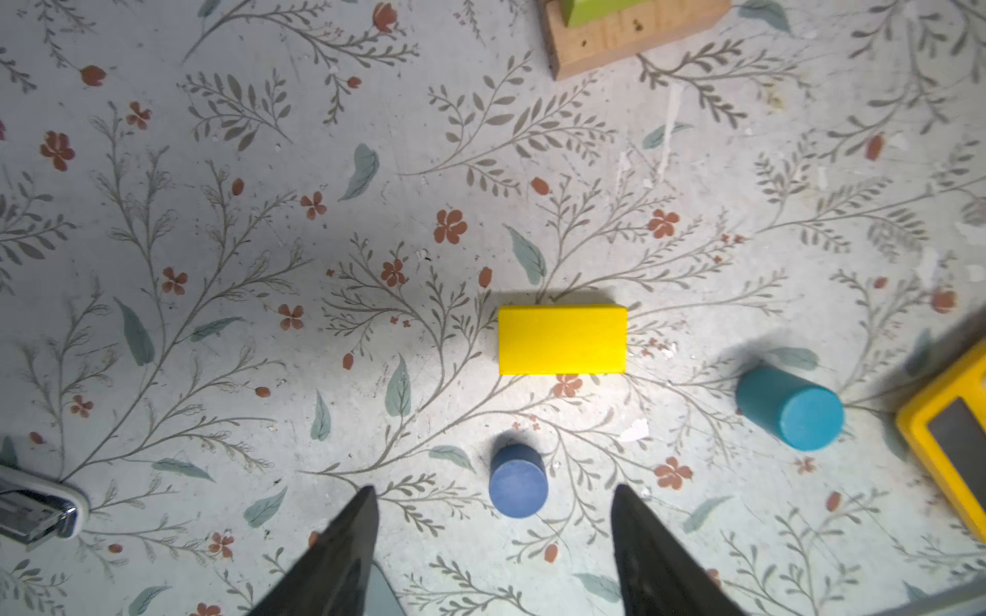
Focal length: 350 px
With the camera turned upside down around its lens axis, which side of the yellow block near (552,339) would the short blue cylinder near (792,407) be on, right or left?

left

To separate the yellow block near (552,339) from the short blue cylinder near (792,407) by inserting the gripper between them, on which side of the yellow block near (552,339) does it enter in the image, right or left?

right

